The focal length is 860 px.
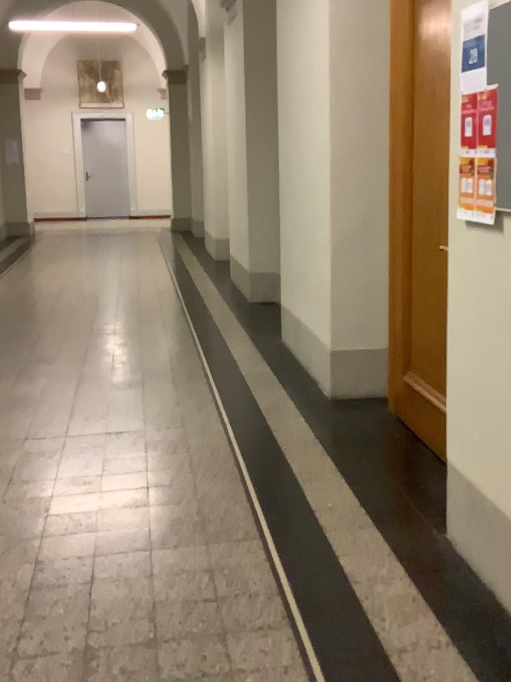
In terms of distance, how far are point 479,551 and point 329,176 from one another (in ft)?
8.36

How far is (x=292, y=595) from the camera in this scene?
2835 millimetres

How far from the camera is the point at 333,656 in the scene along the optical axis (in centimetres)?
248

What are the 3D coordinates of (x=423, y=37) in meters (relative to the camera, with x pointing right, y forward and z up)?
(0.77, 3.86, 1.40)

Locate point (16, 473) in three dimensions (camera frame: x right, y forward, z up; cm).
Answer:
(-107, 394, -59)

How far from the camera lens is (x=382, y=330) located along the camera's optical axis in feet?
15.9

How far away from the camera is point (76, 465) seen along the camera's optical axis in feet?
13.2

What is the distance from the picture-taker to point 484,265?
9.05 ft

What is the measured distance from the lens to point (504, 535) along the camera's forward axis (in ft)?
8.91

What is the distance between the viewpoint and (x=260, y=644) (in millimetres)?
2564

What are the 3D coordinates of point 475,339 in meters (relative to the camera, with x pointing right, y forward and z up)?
(0.74, 2.87, 0.01)

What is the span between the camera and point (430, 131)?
3.90 m

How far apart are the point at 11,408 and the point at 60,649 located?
8.12 ft

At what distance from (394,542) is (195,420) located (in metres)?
1.70

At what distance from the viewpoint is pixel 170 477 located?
3853 mm
